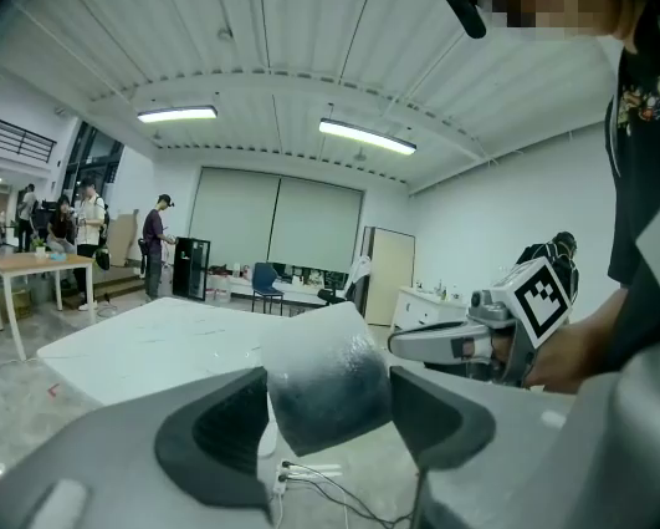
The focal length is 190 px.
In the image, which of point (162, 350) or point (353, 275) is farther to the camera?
point (353, 275)

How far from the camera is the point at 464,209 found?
2422mm

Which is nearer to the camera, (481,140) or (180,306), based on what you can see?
(180,306)

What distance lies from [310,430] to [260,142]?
12.657 ft

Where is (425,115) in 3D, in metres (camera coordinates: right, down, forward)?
(1.099, -1.730, 1.718)

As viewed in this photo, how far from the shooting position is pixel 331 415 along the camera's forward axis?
0.08 metres

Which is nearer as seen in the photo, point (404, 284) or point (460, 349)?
point (460, 349)

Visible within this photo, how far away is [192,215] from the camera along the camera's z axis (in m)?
3.39

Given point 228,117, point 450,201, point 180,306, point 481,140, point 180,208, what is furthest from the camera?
point 180,208

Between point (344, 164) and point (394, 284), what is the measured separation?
98.23 inches

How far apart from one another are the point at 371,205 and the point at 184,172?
3.96 m

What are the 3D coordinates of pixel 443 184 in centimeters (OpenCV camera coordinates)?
(197.7, -141.2, 289.2)

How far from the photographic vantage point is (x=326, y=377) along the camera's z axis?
0.280ft

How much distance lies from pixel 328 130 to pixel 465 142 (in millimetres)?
1679

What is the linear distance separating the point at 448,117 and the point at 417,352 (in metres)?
2.64

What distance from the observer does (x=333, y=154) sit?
3.15 m

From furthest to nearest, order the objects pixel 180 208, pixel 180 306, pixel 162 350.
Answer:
pixel 180 208 → pixel 180 306 → pixel 162 350

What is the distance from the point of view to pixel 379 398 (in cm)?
8.7

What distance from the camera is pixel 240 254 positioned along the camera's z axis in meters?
3.64

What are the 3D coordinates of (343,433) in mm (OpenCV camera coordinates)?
(8, 95, 82)

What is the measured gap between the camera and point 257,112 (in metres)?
2.12

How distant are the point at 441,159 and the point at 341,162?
179.8cm

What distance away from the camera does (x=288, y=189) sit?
3.68m
